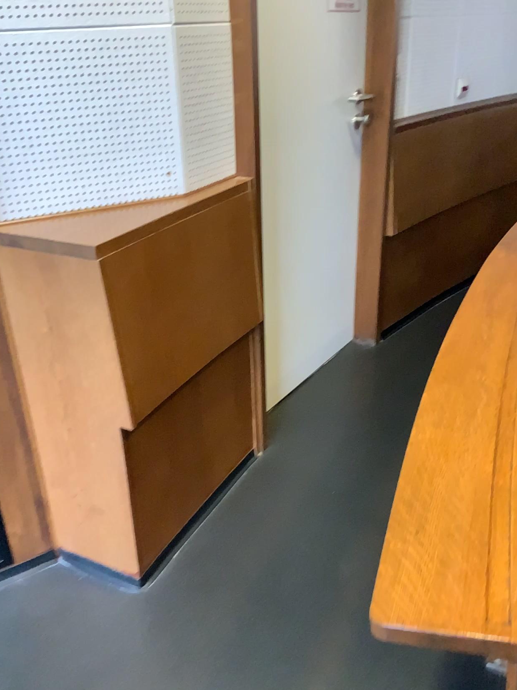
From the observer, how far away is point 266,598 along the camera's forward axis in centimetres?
161

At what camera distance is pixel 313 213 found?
7.80 feet

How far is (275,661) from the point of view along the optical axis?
1.45 m

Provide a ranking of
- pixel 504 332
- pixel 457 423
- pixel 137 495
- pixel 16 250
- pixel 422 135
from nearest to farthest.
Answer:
pixel 457 423
pixel 504 332
pixel 16 250
pixel 137 495
pixel 422 135

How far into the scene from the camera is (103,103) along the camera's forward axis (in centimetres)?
145

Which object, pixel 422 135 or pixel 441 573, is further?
pixel 422 135

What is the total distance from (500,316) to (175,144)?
0.85 m

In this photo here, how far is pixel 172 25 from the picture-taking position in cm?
149

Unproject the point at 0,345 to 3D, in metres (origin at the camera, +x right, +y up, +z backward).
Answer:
(-0.58, 0.00, -1.49)

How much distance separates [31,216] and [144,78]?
1.28ft

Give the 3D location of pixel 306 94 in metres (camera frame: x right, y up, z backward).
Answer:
(0.16, 0.81, -2.17)

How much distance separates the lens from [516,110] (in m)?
3.32

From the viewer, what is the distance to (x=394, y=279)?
9.55 ft

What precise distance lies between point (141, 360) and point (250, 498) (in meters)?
0.69

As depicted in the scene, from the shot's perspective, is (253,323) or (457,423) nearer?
(457,423)

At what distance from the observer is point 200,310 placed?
166cm

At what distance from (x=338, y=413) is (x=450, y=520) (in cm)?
164

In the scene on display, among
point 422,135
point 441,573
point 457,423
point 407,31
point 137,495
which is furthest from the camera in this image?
point 422,135

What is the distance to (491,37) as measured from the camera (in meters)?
3.13

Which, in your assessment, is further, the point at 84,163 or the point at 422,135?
the point at 422,135

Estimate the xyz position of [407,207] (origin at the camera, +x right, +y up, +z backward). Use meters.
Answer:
(0.62, 0.57, -2.78)

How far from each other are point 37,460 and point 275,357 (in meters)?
0.89

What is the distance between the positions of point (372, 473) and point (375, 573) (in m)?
1.41
